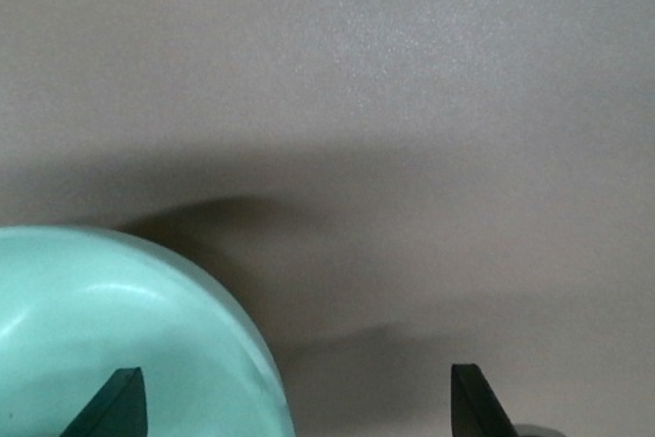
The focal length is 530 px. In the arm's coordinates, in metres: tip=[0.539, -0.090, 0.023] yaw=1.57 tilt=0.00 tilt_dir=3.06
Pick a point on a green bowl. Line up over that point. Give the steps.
Green bowl: pixel (15, 319)
Going straight down, the gripper lands at: (298, 377)
Offset right in the image ≈ -0.093 m
Offset up in the image ≈ 0.016 m
Image right, in the arm's axes = (cos(yaw), sin(yaw)) = (cos(1.57), sin(1.57)) = (0.001, 1.000)
Image up, in the arm's axes = (-sin(yaw), cos(yaw)) = (-1.000, 0.001)
Move = offset right × image right + offset up × image up = -0.093 × (0.001, 1.000) + 0.016 × (-1.000, 0.001) = (-0.016, -0.093) m
Goal = tip + move = (0.539, -0.090) + (-0.016, -0.093) = (0.523, -0.183) m
Distance to move = √((-0.016)² + (-0.093)²) = 0.094 m
Already lined up (within 0.02 m)? 0.094 ≥ 0.02, so no
